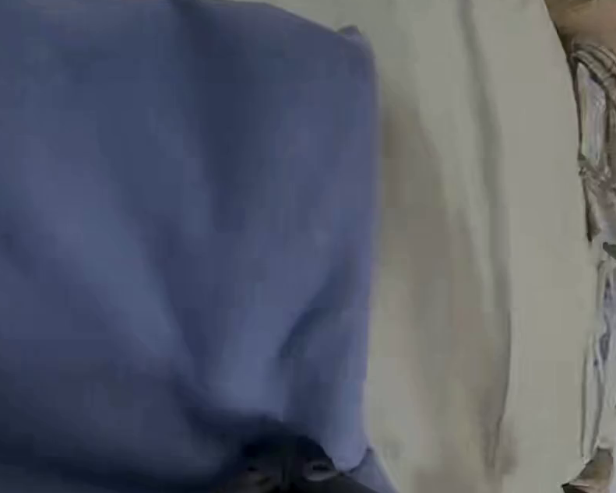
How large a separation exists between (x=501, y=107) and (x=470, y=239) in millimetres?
121

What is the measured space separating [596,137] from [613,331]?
268mm

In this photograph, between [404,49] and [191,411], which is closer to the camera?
[191,411]

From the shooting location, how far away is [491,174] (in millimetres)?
234

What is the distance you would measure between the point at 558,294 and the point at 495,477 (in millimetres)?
162

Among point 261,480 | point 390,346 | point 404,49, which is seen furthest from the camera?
point 404,49

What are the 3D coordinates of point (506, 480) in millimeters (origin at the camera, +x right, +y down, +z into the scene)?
(123, 142, 229)

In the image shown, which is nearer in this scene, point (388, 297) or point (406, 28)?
point (388, 297)

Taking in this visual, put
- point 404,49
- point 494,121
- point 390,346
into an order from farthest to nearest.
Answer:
point 494,121 → point 404,49 → point 390,346

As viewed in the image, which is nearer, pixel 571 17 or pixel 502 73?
pixel 502 73

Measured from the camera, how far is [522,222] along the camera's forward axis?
0.264 m

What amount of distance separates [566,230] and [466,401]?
0.806 feet

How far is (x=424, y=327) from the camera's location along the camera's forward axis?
175 mm

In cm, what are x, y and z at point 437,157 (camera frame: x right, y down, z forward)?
(5.9, -4.1, 19.5)

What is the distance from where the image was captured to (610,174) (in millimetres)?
541

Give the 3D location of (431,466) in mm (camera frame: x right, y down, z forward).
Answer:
(56, 98, 178)

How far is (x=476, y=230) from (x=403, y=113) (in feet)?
0.234

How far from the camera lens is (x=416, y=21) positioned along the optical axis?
0.204 m

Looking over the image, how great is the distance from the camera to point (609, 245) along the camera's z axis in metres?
0.489

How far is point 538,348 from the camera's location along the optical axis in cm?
26.8

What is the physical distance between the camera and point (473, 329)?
0.203m

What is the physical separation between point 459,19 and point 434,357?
20.6cm

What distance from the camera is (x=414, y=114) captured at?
0.613ft
